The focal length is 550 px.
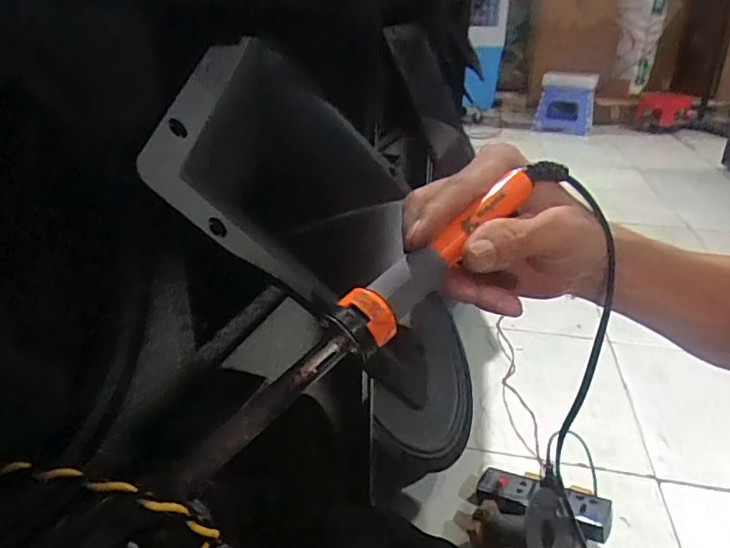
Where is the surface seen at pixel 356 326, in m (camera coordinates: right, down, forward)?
(-0.003, 0.021, 0.216)

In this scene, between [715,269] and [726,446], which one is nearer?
[715,269]

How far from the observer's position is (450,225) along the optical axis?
24.5 centimetres

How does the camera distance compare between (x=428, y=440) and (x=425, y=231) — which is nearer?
(x=425, y=231)

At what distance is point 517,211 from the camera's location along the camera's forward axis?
265mm

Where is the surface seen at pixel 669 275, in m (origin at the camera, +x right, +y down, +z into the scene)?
(0.189, 0.001, 0.339)

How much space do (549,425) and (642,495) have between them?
0.569ft

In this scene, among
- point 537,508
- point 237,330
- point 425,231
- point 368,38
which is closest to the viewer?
point 425,231

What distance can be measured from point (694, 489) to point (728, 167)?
205.3 cm

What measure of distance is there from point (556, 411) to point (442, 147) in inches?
19.15

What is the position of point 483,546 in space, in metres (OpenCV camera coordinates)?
(0.148, 0.338, 0.679)

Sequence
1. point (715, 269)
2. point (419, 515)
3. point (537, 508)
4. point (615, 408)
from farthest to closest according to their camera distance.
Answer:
point (615, 408) → point (419, 515) → point (537, 508) → point (715, 269)

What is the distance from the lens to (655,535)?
758mm

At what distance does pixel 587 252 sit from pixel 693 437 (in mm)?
832

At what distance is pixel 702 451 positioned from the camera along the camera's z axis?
3.011ft

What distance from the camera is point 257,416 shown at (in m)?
0.206

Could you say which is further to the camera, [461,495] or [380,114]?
[461,495]

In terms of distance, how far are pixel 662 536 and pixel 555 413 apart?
23.3cm

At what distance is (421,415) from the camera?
2.416 feet

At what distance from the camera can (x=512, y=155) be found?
278 millimetres

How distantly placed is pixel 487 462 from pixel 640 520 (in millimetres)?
222

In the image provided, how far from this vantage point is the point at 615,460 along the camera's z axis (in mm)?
846

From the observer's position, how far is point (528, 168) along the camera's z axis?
0.879ft
